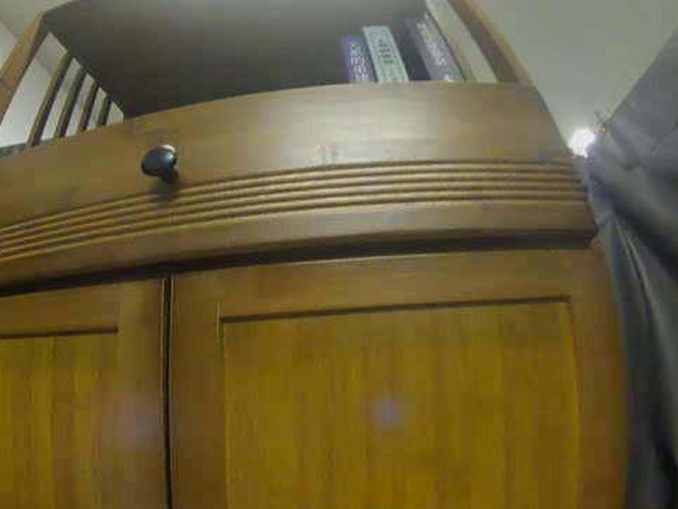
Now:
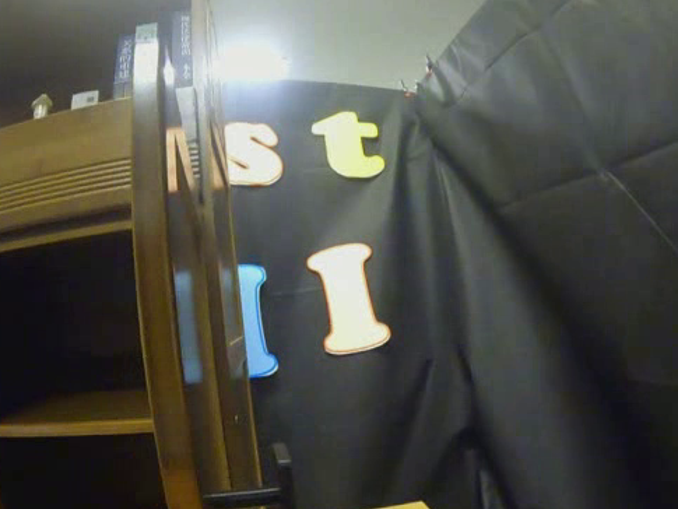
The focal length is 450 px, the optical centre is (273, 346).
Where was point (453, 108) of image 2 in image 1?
[639, 169]
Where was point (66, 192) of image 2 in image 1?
[384, 196]
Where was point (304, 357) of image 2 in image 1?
hidden
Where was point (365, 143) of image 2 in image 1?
hidden
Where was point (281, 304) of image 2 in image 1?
hidden
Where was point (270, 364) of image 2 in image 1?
hidden
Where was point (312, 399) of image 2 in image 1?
hidden
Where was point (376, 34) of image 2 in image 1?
hidden
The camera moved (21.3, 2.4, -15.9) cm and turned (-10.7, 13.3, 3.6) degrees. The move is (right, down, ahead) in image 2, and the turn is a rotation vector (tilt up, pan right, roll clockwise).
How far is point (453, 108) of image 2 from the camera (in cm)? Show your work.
In image 1: (639, 169)
Lens distortion: too large to triangulate
Depth by eye ≈ 103.1 cm
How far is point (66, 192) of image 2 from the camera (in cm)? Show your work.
In image 1: (384, 196)
Lens distortion: too large to triangulate
Depth by eye ≈ 40.1 cm
